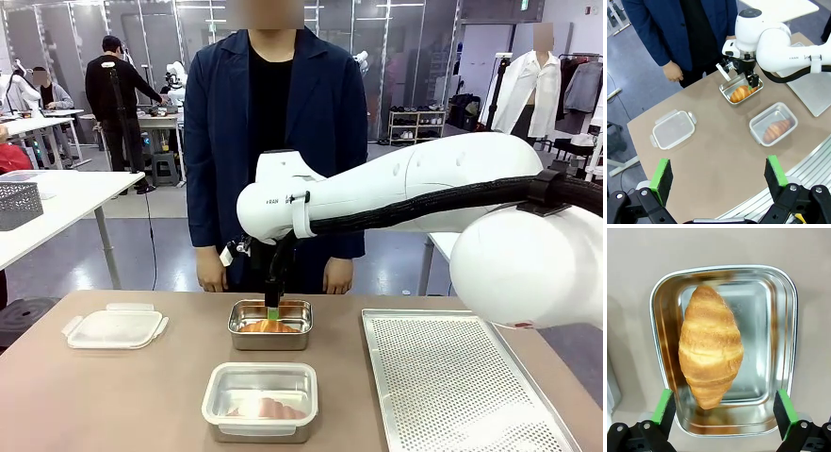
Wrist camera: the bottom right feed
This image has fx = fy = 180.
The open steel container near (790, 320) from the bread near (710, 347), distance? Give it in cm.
7.7 centimeters

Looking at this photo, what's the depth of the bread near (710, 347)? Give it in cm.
16.2 centimeters

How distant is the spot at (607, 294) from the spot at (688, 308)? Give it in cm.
12.5 centimeters

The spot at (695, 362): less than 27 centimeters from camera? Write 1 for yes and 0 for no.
1

